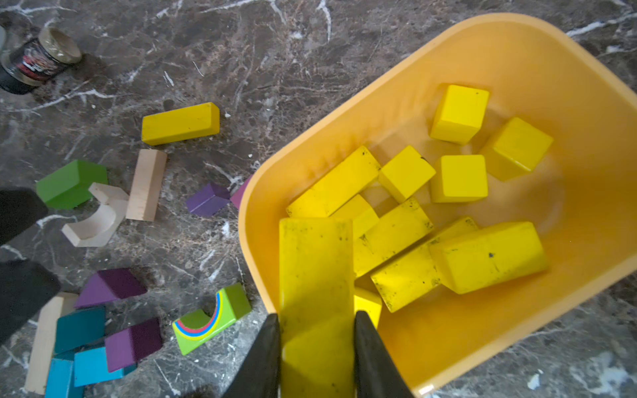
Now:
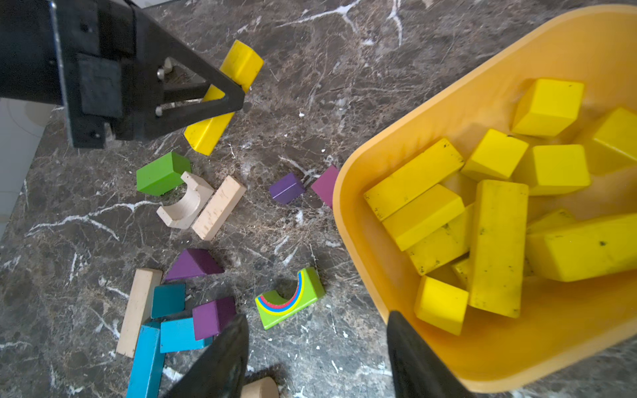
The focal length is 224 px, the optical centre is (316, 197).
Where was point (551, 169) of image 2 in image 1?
[455, 180]
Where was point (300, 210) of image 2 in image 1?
[226, 221]
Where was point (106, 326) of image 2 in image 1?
[16, 360]
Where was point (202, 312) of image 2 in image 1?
[116, 341]
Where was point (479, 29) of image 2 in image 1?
[405, 26]
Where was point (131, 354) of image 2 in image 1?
[42, 391]
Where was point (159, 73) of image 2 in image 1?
moved
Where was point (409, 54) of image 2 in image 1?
[338, 51]
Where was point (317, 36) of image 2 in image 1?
[244, 26]
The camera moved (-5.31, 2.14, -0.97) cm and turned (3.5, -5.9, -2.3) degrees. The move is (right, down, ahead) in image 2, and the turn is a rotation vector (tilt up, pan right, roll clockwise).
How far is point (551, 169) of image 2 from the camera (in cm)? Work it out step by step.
Match in image 1: (455, 180)
Lens distortion: small
Corrected for the turn = (455, 180) rotated by (-3.5, 5.9, 2.3) degrees = (489, 199)
Shift in x = 489 - 551 = -62 px
Pixels from centre = 489 - 316 = 173 px
Depth = (focal length * move right - pixels from centre * move ahead) / shift = (224 * (-5.31) - 173 * (-0.97)) / (-62) = (-1189.44 - (-167.81)) / (-62) = -1021.63 / (-62) = 16.5 cm
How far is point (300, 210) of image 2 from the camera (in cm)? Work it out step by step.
Match in image 1: (226, 221)
Lens distortion: small
Corrected for the turn = (226, 221) rotated by (-3.5, 5.9, 2.3) degrees = (250, 231)
Shift in x = 250 - 300 = -50 px
Pixels from centre = 250 - 316 = -66 px
Depth = (focal length * move right - pixels from centre * move ahead) / shift = (224 * (-5.31) - (-66) * (-0.97)) / (-50) = (-1189.44 - 64.02) / (-50) = -1253.46 / (-50) = 25.1 cm
